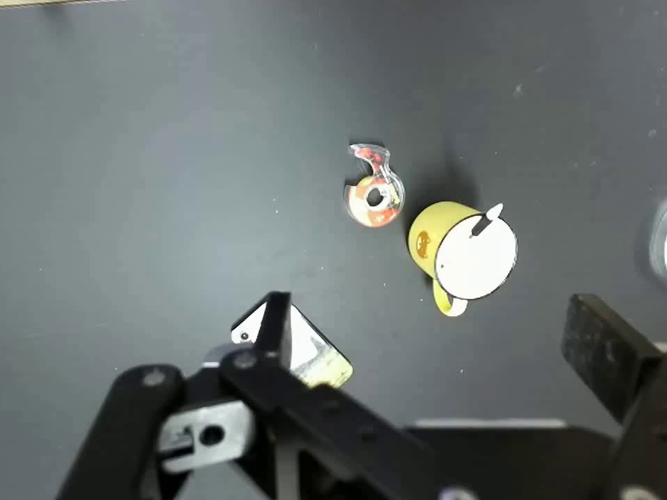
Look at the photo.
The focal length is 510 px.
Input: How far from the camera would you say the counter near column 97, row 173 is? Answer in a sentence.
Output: The distance from the camera to the counter near column 97, row 173 comes out to 48.8 cm.
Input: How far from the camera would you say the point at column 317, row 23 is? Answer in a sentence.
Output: The distance from the camera to the point at column 317, row 23 comes out to 50.1 cm.
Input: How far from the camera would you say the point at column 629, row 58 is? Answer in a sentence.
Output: The distance from the camera to the point at column 629, row 58 comes out to 61.1 cm.
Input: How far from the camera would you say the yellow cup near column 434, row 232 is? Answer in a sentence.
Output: The distance from the camera to the yellow cup near column 434, row 232 comes out to 53.7 cm.
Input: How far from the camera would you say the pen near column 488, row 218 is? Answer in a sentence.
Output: The distance from the camera to the pen near column 488, row 218 comes out to 51.0 cm.
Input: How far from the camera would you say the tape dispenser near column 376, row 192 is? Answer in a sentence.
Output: The distance from the camera to the tape dispenser near column 376, row 192 comes out to 56.4 cm.
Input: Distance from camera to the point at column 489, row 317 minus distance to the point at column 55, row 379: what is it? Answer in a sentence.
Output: The range offset of the point at column 489, row 317 beyond the point at column 55, row 379 is 13.6 cm.
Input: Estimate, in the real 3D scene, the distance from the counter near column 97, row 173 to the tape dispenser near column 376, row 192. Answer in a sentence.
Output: The counter near column 97, row 173 and the tape dispenser near column 376, row 192 sit about 28.3 cm from each other.
